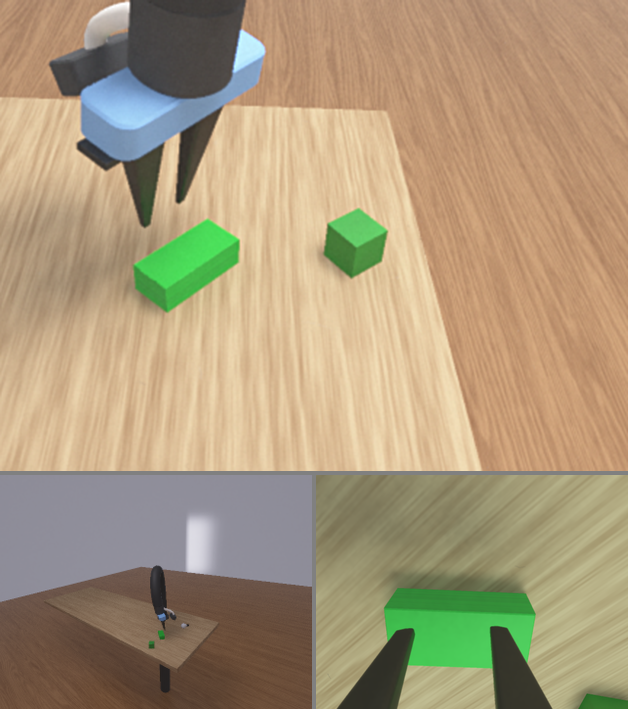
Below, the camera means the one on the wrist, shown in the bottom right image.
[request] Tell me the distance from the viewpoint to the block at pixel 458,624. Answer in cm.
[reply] 11.5 cm.
